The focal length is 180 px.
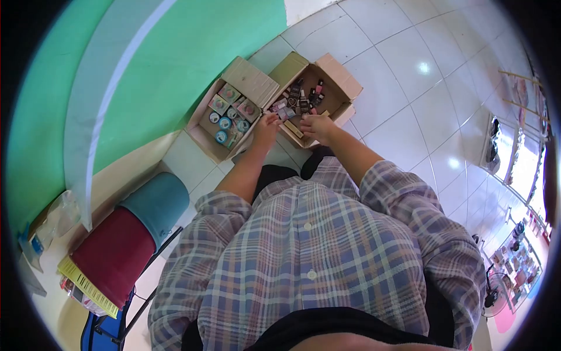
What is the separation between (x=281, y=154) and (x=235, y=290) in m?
0.632

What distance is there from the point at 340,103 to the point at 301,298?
2.249 ft

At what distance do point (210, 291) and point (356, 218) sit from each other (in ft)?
0.652

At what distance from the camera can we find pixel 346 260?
0.187 meters

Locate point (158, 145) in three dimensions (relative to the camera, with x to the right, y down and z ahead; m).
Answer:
(-0.535, -0.158, 0.638)

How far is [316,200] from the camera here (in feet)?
0.981

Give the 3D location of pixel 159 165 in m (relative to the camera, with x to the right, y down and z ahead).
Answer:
(-0.687, -0.089, 0.841)

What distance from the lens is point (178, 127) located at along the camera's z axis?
646 millimetres

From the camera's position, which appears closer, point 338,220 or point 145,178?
point 338,220

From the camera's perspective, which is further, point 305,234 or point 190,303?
point 305,234

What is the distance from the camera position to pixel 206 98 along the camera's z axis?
23.44 inches

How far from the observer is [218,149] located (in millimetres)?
756

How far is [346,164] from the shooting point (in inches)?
16.49

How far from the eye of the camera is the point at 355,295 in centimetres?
15.2

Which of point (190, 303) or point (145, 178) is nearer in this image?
point (190, 303)

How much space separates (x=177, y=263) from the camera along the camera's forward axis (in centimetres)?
21.5

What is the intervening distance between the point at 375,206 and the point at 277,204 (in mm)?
185

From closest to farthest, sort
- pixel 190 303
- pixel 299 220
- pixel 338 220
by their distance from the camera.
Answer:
pixel 190 303 → pixel 338 220 → pixel 299 220

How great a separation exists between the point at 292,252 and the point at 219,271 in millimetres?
97

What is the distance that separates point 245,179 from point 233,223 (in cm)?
13.7

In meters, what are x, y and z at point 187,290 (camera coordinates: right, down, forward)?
(-0.114, 0.132, 0.166)

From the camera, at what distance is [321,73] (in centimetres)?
58.8

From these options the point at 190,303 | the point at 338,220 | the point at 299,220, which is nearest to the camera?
the point at 190,303
